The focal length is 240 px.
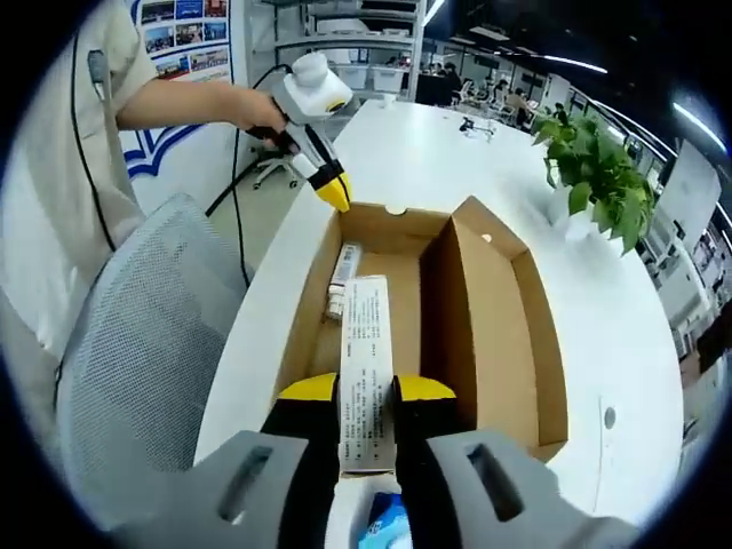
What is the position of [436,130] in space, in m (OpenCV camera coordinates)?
(0.284, -0.570, 0.840)

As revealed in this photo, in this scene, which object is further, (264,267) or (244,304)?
(264,267)

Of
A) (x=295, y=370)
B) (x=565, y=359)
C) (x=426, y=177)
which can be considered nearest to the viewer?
(x=295, y=370)

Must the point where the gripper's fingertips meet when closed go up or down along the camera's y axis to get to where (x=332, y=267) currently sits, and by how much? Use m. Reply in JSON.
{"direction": "up", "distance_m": 0.059}

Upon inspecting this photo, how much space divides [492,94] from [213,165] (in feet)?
19.600

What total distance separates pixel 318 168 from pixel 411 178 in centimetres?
33.3

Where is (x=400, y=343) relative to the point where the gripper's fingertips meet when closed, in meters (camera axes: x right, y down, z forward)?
(0.030, 0.033, 0.151)

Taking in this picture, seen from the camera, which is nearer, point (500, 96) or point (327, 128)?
point (327, 128)

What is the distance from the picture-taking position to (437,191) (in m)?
0.507

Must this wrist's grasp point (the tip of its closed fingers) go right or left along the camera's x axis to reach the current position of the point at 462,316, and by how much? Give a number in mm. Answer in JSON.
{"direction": "right", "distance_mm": 83}

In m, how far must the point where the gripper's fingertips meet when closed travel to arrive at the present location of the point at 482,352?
0.112

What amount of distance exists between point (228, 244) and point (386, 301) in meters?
0.268

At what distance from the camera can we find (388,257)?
0.365 metres

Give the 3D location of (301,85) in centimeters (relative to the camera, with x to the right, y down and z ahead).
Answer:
(-7.0, -19.7, 19.4)

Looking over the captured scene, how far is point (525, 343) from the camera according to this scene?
26.0 cm

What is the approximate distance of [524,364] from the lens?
0.772ft

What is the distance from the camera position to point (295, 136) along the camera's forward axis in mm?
236

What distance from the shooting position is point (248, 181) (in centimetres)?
194.4

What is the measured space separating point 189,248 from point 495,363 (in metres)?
0.370

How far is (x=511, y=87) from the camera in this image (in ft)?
12.224

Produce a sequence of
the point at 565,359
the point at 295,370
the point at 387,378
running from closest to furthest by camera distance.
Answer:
the point at 387,378
the point at 295,370
the point at 565,359

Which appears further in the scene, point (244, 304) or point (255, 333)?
point (244, 304)

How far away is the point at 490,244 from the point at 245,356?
1.219ft

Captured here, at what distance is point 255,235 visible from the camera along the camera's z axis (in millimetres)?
1519

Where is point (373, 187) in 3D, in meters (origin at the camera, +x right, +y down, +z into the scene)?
(0.014, -0.180, 0.500)

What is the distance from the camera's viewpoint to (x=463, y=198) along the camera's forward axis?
1.627 ft

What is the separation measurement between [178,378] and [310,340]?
19.1cm
